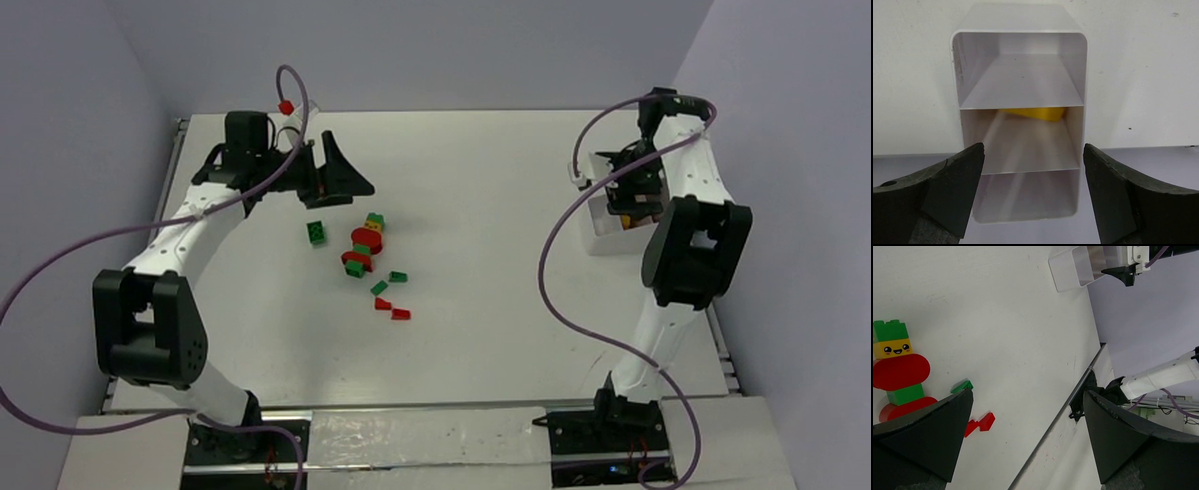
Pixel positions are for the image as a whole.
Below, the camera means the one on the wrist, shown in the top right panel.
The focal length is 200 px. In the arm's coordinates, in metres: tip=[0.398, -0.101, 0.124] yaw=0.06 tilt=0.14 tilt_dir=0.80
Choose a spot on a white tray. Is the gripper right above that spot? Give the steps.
White tray: at (957, 76)
Spot straight below the gripper: (1025, 69)
Error right in the image ≈ -0.048 m
Error up in the image ≈ 0.044 m (as if seen from straight overhead; perspective puts the point's pixel below the landing spot)
Image right, in the arm's axes = (cos(yaw), sin(yaw)) = (cos(0.06), sin(0.06)) = (0.998, 0.060)
Image up, in the arm's axes = (-sin(yaw), cos(yaw)) = (-0.060, 0.998)
Move = error right * image right + error up * image up = -0.048 * (0.998, 0.060) + 0.044 * (-0.060, 0.998) = (-0.051, 0.041) m
Target = tip + move = (0.398, -0.101) + (-0.051, 0.041) = (0.347, -0.060) m
Distance to move = sqrt((-0.051)^2 + 0.041^2) = 0.065 m
Lined up (within 0.02 m)? 0.065 >= 0.02, so no
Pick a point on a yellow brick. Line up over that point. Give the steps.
Yellow brick: at (1035, 113)
Spot straight below the gripper: (1025, 69)
Error right in the image ≈ 0.007 m
Error up in the image ≈ -0.021 m
Image right, in the arm's axes = (cos(yaw), sin(yaw)) = (cos(0.06), sin(0.06)) = (0.998, 0.060)
Image up, in the arm's axes = (-sin(yaw), cos(yaw)) = (-0.060, 0.998)
Move = error right * image right + error up * image up = 0.007 * (0.998, 0.060) + (-0.021) * (-0.060, 0.998) = (0.008, -0.021) m
Target = tip + move = (0.398, -0.101) + (0.008, -0.021) = (0.406, -0.122) m
Distance to move = sqrt(0.008^2 + (-0.021)^2) = 0.022 m
Lined up to begin with (within 0.02 m)? 0.022 >= 0.02, so no
